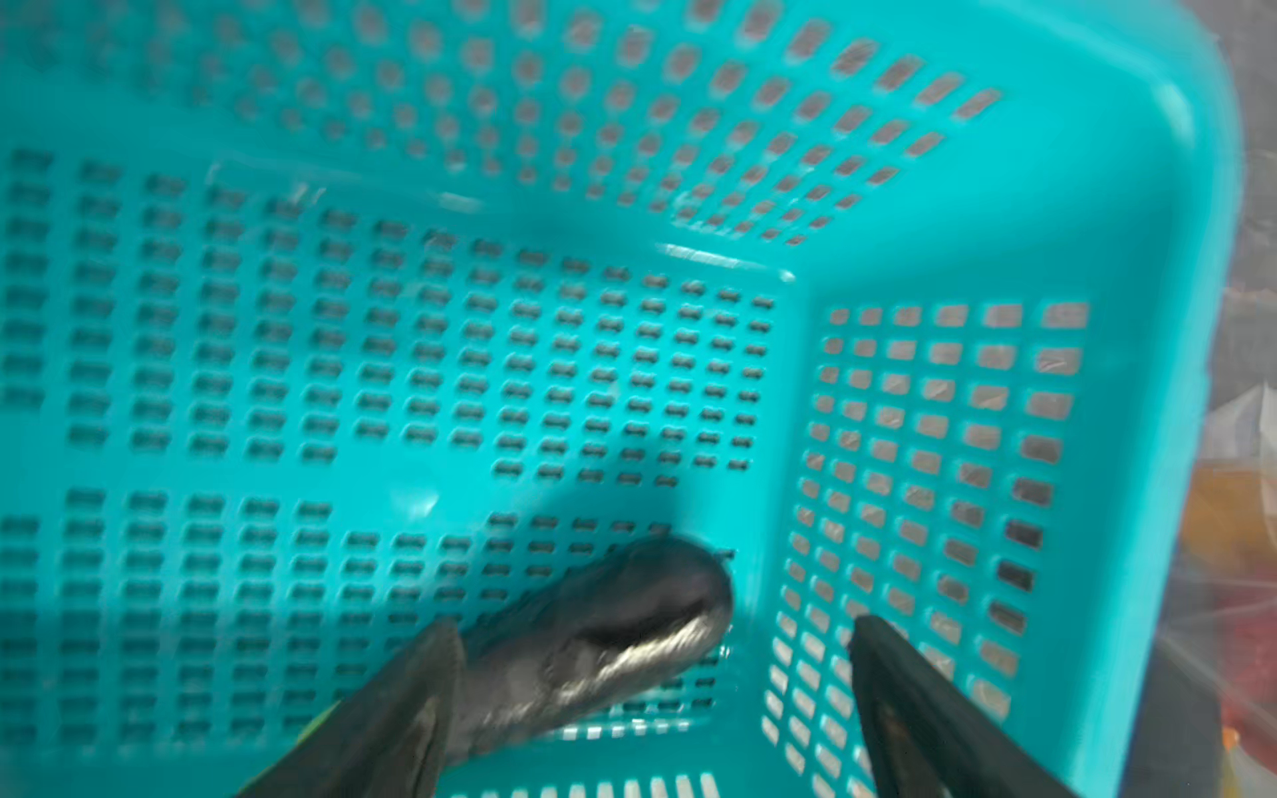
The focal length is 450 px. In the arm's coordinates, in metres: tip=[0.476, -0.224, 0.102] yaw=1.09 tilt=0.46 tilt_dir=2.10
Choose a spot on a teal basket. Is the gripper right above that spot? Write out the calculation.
Teal basket: at (472, 289)
Spot straight below the gripper: (586, 516)
Offset right in the picture ≈ -0.039 m
Offset up in the picture ≈ 0.079 m
Picture right, in the arm's axes = (cos(yaw), sin(yaw)) = (cos(1.09), sin(1.09)) = (0.462, 0.887)
Picture up, in the arm's axes = (-sin(yaw), cos(yaw)) = (-0.887, 0.462)
Move = offset right × picture right + offset up × picture up = -0.039 × (0.462, 0.887) + 0.079 × (-0.887, 0.462) = (-0.088, 0.002) m
Target = tip + move = (0.476, -0.224) + (-0.088, 0.002) = (0.388, -0.222) m
Distance to move = √((-0.088)² + 0.002²) = 0.088 m
Lined up (within 0.02 m)? 0.088 ≥ 0.02, so no
